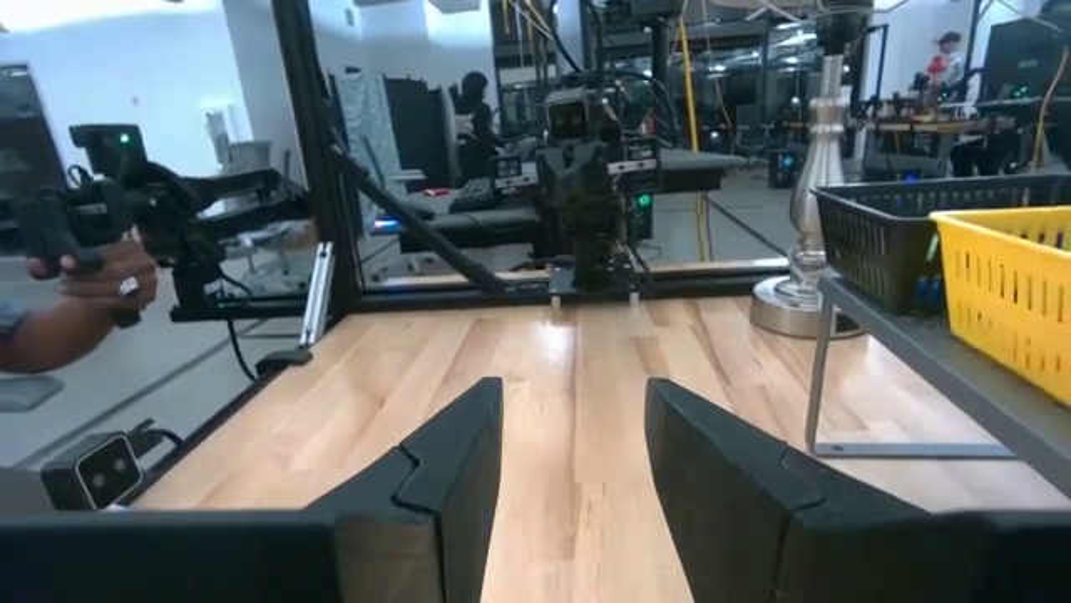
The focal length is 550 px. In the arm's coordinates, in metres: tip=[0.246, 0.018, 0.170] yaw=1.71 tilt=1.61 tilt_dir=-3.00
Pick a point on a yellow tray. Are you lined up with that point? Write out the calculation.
Yellow tray: at (1006, 245)
Spot straight below the gripper: below the image
Error right in the image ~ 0.169 m
Error up in the image ~ 0.104 m
Image right, in the arm's axes = (cos(yaw), sin(yaw)) = (cos(1.71), sin(1.71)) = (-0.139, 0.990)
Image up, in the arm's axes = (-sin(yaw), cos(yaw)) = (-0.990, -0.139)
Move = error right * image right + error up * image up = 0.169 * (-0.139, 0.990) + 0.104 * (-0.990, -0.139) = (-0.126, 0.153) m
New position = tip + move = (0.246, 0.018) + (-0.126, 0.153) = (0.120, 0.171) m
Length of the move = sqrt((-0.126)**2 + 0.153**2) = 0.198 m
Lined up (within 0.02 m)? 0.198 >= 0.02, so no
